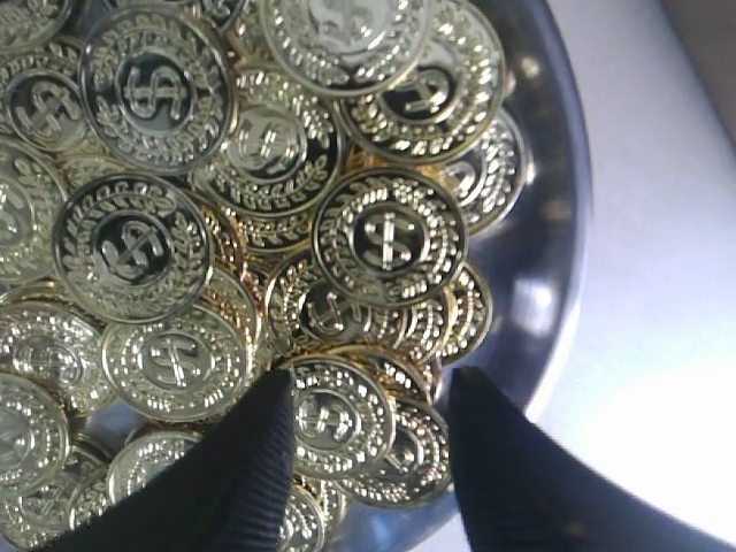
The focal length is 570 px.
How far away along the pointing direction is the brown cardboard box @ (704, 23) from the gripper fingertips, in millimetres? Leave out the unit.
18

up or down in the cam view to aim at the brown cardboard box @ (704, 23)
up

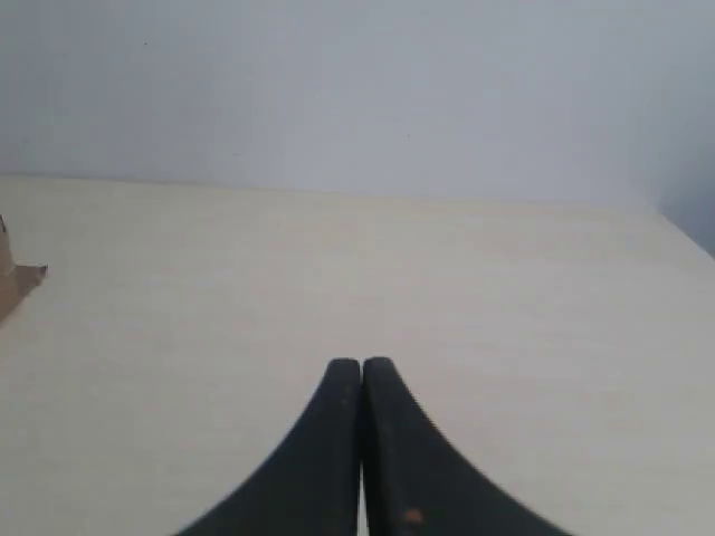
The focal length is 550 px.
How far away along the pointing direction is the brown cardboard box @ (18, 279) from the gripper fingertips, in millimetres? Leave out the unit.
329

